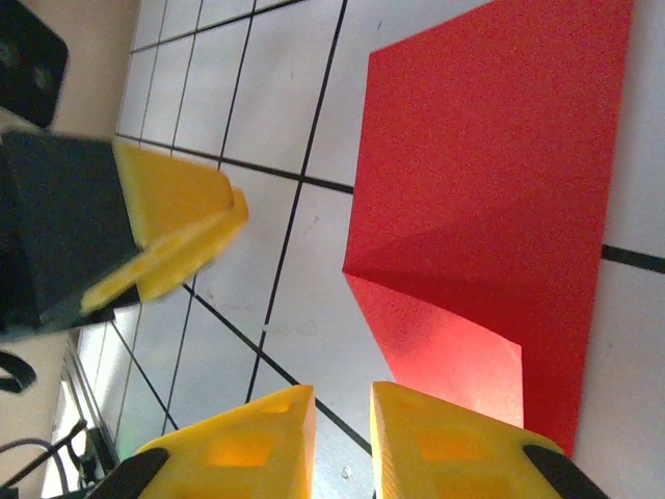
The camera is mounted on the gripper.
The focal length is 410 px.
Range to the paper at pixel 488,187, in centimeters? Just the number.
13.9

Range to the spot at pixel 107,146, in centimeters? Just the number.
12.5

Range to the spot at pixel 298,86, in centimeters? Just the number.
22.9

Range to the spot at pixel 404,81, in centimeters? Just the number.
17.2

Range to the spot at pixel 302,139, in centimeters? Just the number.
22.2

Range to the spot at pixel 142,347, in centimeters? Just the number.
37.3

